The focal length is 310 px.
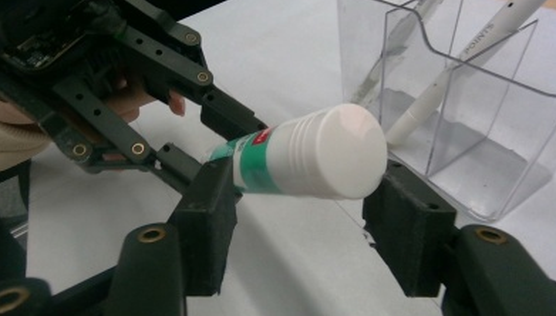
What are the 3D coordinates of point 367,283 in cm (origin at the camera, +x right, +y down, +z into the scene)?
(4.7, 6.6, 16.1)

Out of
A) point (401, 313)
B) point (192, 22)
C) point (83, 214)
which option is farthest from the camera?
point (192, 22)

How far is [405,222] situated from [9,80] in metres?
0.154

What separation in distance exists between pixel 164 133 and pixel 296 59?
157mm

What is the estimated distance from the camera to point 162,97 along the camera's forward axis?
17.8 cm

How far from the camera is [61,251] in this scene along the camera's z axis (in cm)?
21.3

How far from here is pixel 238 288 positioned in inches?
6.79

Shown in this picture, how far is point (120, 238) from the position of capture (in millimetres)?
212

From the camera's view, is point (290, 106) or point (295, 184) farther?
point (290, 106)

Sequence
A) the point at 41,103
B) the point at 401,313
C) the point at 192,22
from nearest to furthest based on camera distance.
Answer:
the point at 41,103 < the point at 401,313 < the point at 192,22

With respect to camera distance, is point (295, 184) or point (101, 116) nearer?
point (295, 184)

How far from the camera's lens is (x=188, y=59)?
0.155 meters

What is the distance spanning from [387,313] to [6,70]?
200 millimetres

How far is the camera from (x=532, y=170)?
139 mm

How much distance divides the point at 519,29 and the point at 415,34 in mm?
53

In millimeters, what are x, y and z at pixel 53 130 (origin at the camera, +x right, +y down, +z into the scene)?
(-89, -11, 121)

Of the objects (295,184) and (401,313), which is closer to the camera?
(295,184)

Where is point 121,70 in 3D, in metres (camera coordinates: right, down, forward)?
(-0.084, -0.047, 0.165)

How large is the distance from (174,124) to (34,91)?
0.547 feet

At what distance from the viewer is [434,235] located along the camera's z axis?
69 mm

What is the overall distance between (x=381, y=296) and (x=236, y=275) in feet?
0.262

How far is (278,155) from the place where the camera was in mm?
95

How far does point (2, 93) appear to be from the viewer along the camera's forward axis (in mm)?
121
